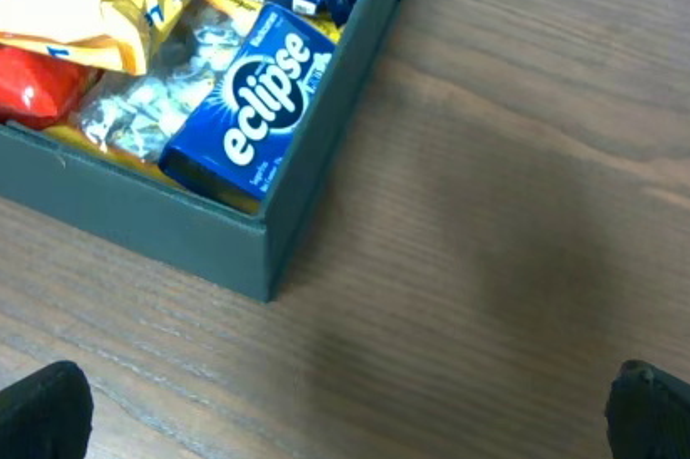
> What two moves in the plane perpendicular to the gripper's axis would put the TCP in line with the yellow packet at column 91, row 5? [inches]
Left: 3.2 inches and up: 2.3 inches.
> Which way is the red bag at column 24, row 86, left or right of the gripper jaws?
Left.
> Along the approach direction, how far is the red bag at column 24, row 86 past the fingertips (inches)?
About 4.5 inches.
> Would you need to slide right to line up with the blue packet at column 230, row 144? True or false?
False.
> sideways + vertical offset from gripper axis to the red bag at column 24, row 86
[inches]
Left: 4.3 inches and up: 1.3 inches.
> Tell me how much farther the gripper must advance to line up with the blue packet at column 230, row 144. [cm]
About 9.2 centimeters.
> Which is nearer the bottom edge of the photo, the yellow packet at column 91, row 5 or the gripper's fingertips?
The gripper's fingertips.
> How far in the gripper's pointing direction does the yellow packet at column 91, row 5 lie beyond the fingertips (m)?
About 0.115 meters.
